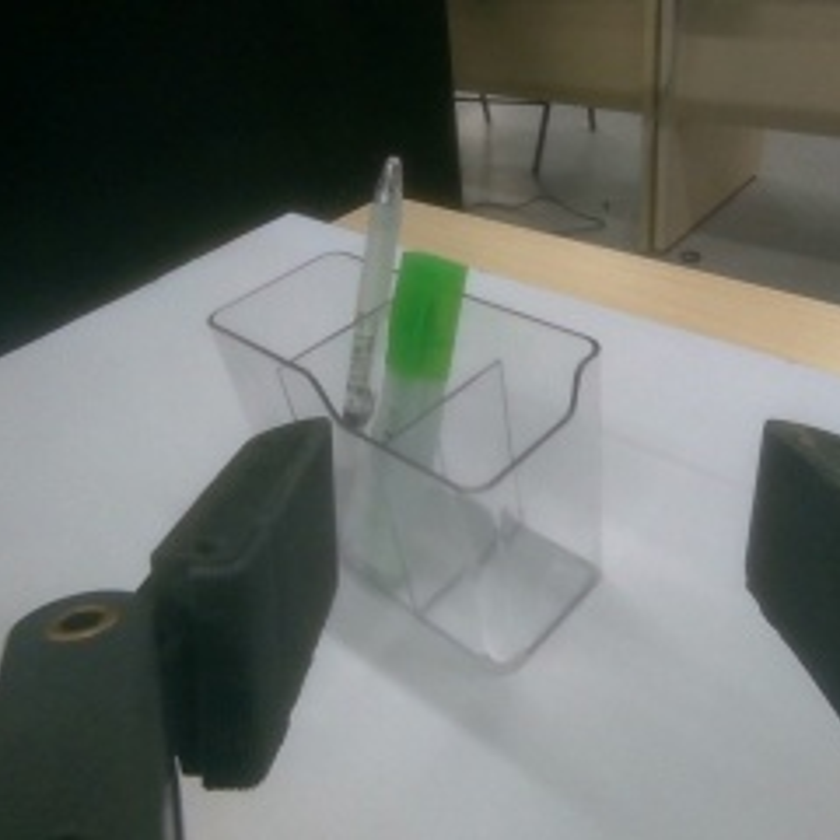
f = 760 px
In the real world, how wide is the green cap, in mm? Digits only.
21
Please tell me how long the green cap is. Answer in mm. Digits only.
41
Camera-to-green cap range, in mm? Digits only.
251
